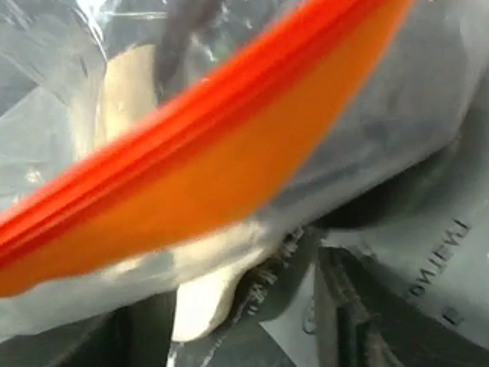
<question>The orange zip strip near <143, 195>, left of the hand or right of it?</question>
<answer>Left.</answer>
